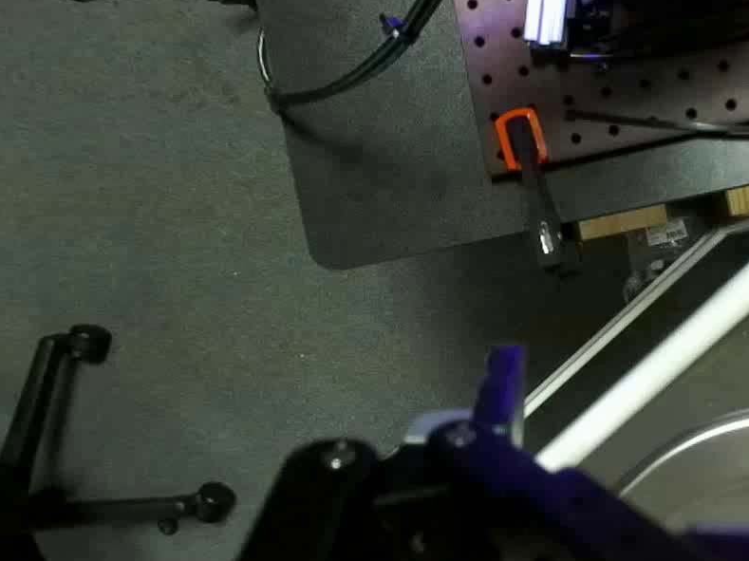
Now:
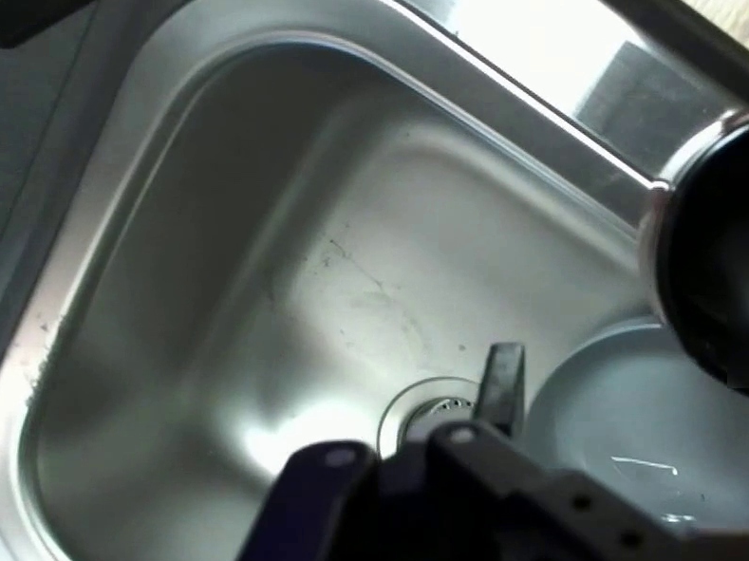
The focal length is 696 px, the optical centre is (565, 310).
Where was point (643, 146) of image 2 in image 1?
out of view
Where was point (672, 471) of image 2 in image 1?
out of view
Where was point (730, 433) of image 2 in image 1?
out of view
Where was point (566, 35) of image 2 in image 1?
out of view
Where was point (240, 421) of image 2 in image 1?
out of view
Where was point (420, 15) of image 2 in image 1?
out of view
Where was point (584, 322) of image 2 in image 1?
out of view
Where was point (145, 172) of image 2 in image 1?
hidden
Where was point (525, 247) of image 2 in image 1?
out of view
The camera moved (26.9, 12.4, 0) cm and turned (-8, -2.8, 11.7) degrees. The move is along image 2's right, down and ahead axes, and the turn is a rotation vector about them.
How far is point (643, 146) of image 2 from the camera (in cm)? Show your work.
Same point in image 1: out of view, so can't triangulate
Depth by eye ≈ 30.1 cm
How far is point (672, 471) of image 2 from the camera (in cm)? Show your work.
Same point in image 1: out of view, so can't triangulate
Depth by eye ≈ 47.4 cm
